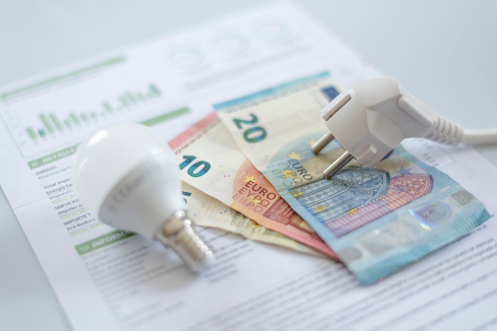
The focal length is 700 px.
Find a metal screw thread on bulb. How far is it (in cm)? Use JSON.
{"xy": [186, 242], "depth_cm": 29.2}
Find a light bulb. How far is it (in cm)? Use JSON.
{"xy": [138, 189], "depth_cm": 28.6}
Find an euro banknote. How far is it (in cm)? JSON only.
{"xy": [356, 192], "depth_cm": 32.8}
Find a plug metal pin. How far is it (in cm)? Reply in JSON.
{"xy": [338, 165], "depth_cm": 33.2}
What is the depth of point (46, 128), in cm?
37.4
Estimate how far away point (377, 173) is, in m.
0.34
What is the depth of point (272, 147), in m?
0.35
